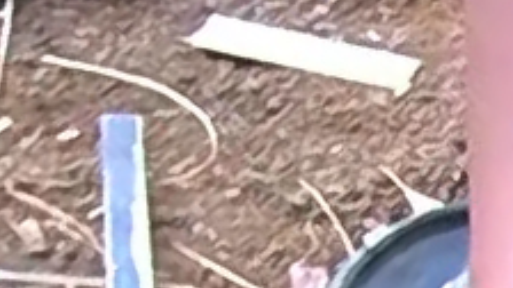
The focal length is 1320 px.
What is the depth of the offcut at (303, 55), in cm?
68.4
